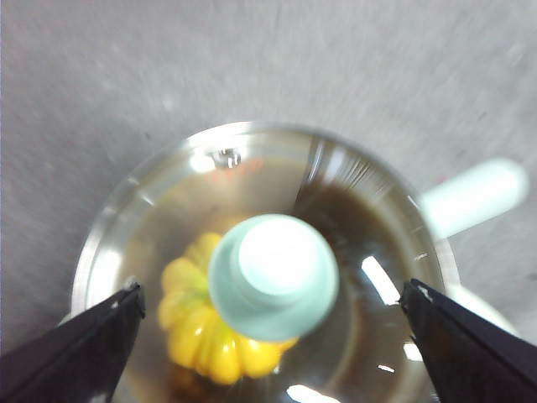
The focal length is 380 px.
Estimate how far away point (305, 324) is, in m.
0.143
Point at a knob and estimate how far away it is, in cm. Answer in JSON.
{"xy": [273, 277], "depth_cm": 12.5}
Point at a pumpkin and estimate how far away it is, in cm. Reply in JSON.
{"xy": [197, 336], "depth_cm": 18.9}
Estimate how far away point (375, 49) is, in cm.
41.1
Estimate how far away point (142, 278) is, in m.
0.184
